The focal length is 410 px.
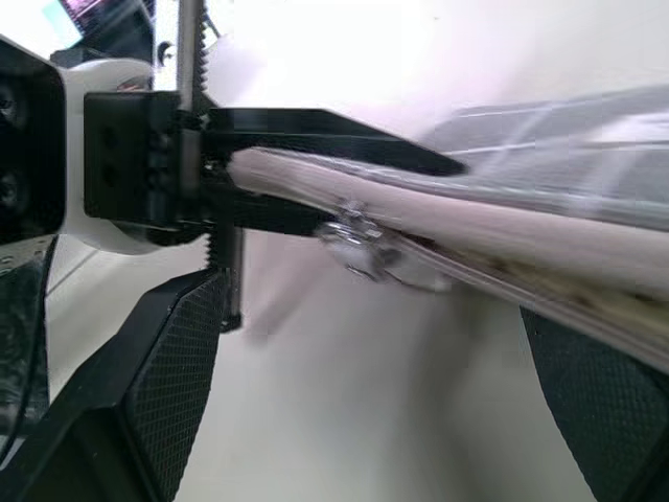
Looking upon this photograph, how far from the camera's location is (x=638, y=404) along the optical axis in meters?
0.060

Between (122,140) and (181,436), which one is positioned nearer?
(181,436)

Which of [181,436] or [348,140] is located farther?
[348,140]

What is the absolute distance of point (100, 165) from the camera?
0.352 ft

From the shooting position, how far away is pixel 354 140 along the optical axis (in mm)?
98

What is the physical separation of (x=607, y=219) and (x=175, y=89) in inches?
3.97

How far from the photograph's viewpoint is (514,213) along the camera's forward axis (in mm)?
64

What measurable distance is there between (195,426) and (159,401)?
0.019 meters

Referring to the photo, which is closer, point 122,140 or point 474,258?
point 474,258

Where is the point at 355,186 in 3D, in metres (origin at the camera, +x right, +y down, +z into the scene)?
(0.005, -0.012, 0.081)

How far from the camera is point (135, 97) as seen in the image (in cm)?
10.5

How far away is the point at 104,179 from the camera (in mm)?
108

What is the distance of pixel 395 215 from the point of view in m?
0.075

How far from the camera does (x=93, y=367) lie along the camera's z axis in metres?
0.061

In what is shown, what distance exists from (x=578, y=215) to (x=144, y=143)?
97 millimetres

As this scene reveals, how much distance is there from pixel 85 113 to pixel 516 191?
10.6 centimetres

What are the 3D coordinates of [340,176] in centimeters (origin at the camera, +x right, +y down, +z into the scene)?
(0.2, -1.5, 8.4)

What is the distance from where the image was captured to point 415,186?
0.075m

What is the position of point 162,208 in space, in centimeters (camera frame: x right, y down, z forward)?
(-4.3, -1.1, 10.6)

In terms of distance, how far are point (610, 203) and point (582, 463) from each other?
0.150ft

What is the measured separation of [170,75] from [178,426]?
0.286ft
